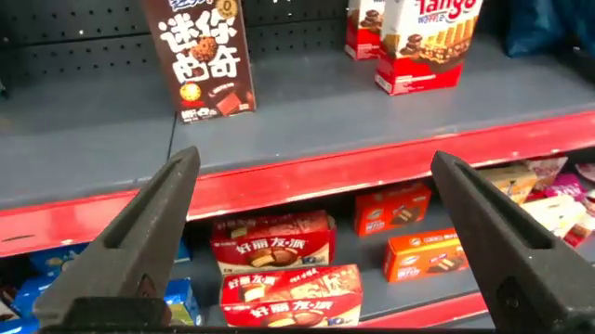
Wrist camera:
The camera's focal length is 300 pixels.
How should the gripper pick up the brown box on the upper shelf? Grip it gently by its two sides so the thin cardboard isn't crushed, and keep it upright.
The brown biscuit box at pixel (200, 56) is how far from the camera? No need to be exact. 30cm
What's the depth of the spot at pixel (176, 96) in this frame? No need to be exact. 32cm
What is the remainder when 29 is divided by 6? 5
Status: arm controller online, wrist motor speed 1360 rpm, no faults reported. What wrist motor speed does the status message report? 1360 rpm
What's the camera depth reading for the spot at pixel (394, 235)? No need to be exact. 70cm
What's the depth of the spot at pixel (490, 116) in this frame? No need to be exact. 32cm
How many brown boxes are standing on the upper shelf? Just one
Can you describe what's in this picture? A gripper's two dark fingers are in front of store shelves with red edges, which hold colourful boxes of packaged snacks.
